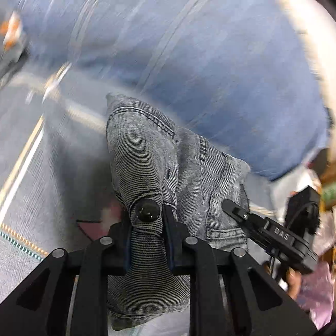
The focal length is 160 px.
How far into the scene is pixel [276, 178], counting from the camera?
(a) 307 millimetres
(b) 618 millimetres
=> (b) 618 millimetres
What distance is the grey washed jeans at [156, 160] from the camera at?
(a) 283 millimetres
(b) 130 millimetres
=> (b) 130 millimetres
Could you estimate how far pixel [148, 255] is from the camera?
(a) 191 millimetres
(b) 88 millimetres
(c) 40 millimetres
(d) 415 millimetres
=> (b) 88 millimetres
